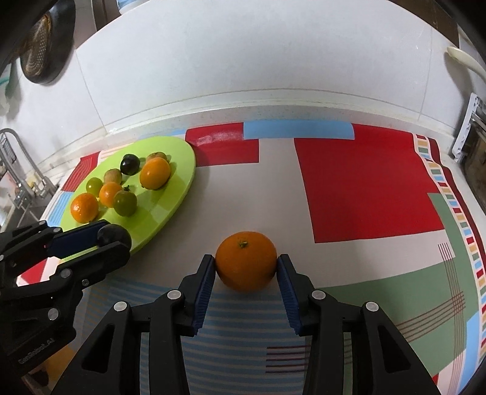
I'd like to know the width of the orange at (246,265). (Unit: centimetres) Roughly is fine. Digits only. 4
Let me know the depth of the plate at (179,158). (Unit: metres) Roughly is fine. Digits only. 0.21
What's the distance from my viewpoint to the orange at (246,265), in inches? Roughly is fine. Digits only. 4
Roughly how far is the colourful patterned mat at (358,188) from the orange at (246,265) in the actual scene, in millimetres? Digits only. 145
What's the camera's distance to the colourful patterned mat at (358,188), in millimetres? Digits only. 170
